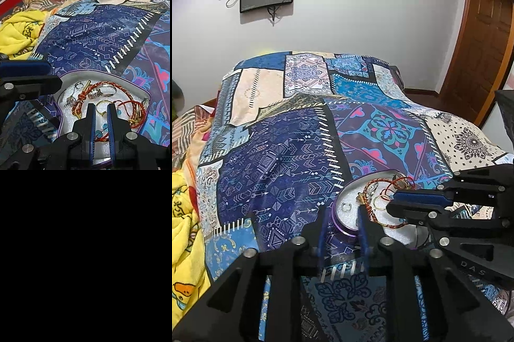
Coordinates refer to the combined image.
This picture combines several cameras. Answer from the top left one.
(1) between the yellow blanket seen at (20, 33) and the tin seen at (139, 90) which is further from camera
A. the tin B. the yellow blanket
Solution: B
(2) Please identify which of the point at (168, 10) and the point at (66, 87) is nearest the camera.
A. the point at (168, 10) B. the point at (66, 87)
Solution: B
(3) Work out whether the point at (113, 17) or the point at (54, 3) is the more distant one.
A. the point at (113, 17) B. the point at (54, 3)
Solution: B
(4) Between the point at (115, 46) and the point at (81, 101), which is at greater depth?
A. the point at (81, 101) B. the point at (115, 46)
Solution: B
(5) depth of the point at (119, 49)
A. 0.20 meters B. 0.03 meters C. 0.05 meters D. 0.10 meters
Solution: A
